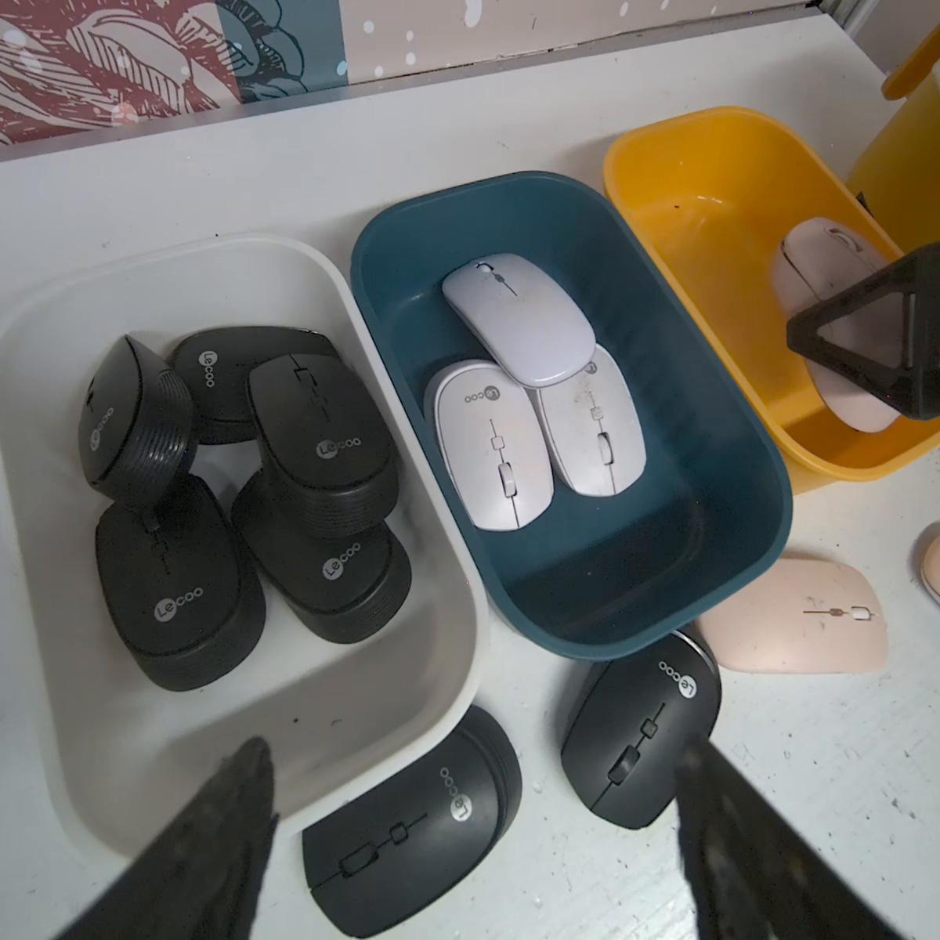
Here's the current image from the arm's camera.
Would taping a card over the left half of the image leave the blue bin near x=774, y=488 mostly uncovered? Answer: Yes.
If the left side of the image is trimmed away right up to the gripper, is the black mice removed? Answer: Yes.
